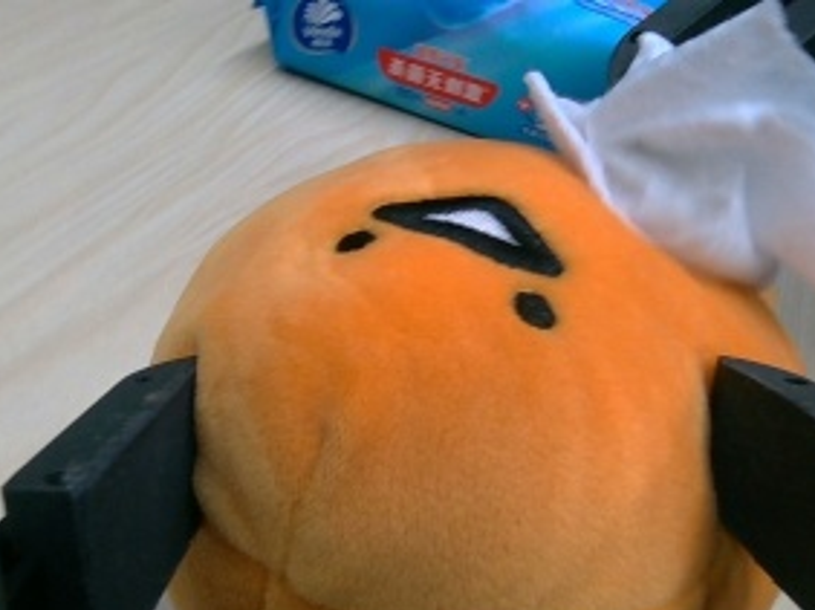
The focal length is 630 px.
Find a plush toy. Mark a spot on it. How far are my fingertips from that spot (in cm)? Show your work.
Where the fingertips would meet: at (455, 389), depth ≈ 11.4 cm
Plush toy: at (455, 339), depth ≈ 7.7 cm
Forward = object depth − fingertip depth = 7.7 − 11.4 = -3.7 cm
Right of the fingertips ≈ -0.3 cm
Down from the fingertips ≈ -0.8 cm
Straight-line distance = √(forward² + right² + down²) = √((-3.7)² + (-0.3)² + (-0.8)²) = 3.8 cm
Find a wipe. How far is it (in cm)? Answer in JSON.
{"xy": [723, 143], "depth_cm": 10.0}
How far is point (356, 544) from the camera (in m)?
0.070
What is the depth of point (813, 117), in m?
0.095
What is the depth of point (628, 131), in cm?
10.3
